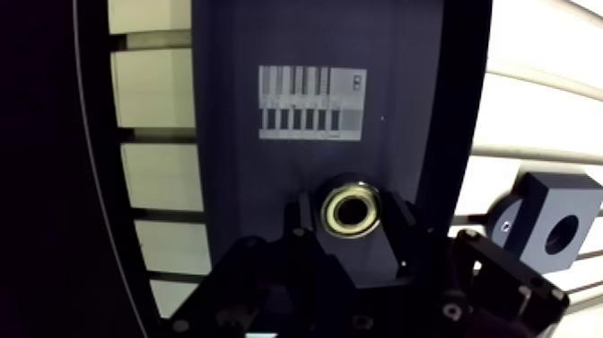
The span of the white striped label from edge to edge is 5.0 centimeters.
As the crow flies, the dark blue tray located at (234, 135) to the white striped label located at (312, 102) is 4.0 centimeters.
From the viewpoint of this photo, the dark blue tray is 16.4 centimeters away.
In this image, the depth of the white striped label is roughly 15.9 centimeters.
